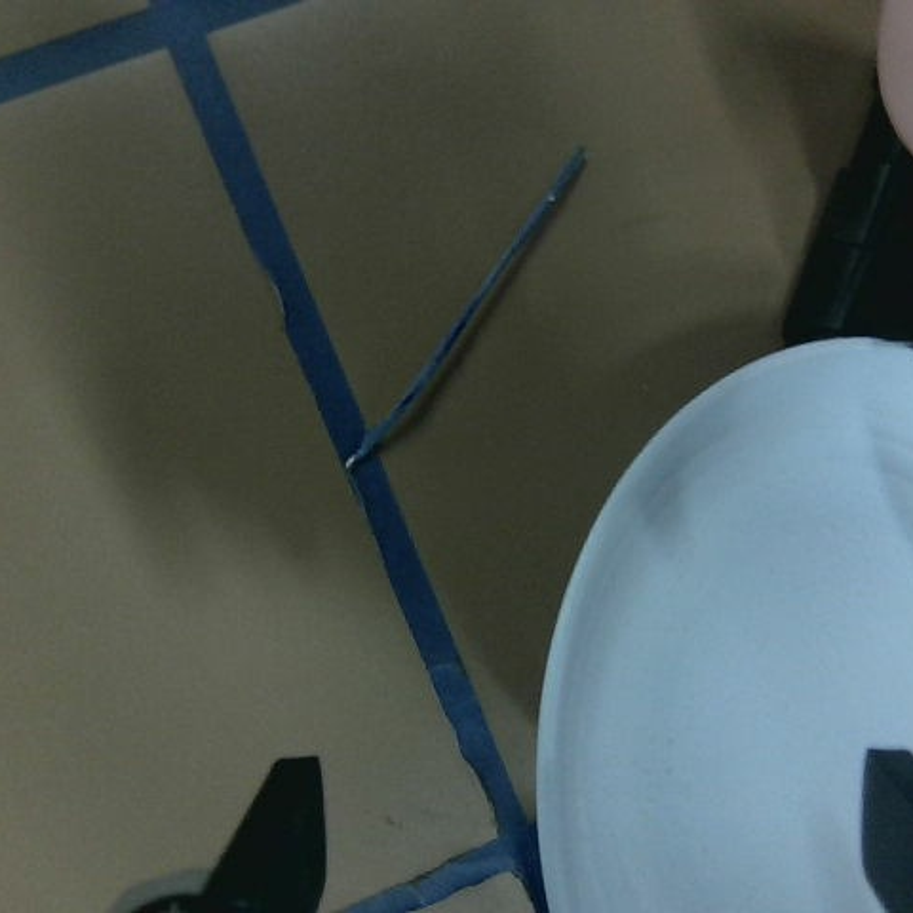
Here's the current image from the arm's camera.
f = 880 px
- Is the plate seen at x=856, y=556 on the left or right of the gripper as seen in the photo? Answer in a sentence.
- To reach the plate seen at x=856, y=556, the hand has to go right.
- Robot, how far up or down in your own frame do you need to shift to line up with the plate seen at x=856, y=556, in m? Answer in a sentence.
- To bring the jaws onto the plate seen at x=856, y=556 vertically in the wrist view, the gripper should travel 0.023 m up.
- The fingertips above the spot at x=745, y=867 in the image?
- Yes.
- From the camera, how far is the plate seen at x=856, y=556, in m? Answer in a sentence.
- The camera is separated from the plate seen at x=856, y=556 by 0.234 m.
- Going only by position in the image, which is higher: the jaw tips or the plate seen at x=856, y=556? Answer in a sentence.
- In the image, the plate seen at x=856, y=556 appears higher than the jaw tips.
